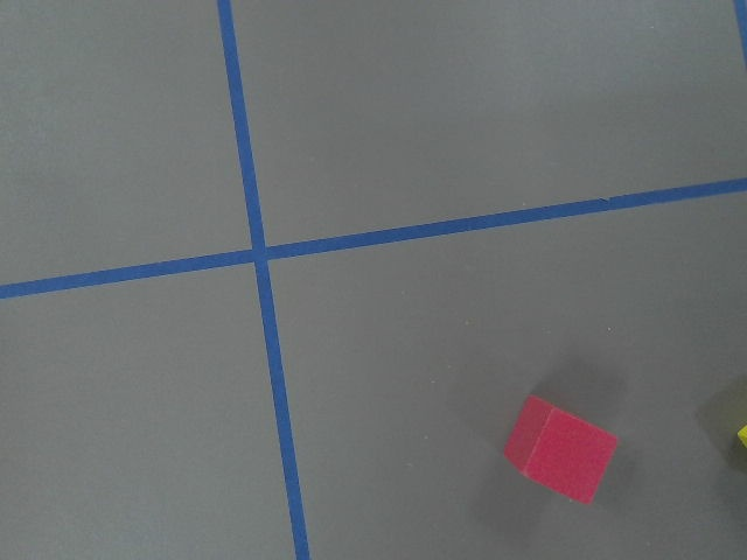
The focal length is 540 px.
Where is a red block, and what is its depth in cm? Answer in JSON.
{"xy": [558, 449], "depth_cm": 35.8}
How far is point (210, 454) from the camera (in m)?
0.402
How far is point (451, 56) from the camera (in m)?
0.415
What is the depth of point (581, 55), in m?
0.418
